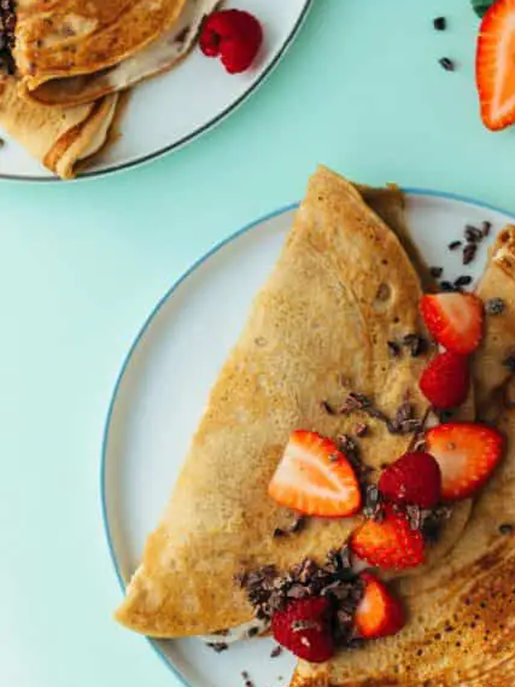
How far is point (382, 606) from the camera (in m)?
0.792
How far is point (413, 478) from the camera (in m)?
0.777
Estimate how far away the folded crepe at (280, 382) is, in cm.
80.4
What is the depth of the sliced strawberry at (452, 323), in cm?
79.8
